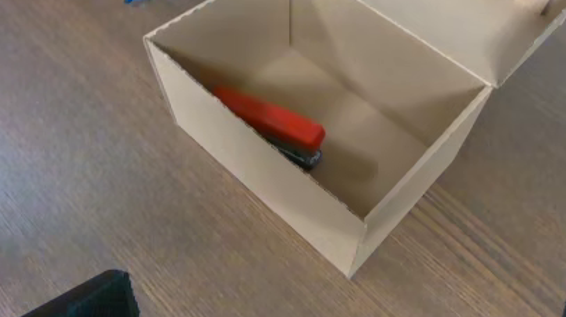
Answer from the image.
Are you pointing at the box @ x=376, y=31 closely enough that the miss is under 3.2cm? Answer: Yes.
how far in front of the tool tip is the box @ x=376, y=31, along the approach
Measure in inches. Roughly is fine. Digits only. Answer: 11
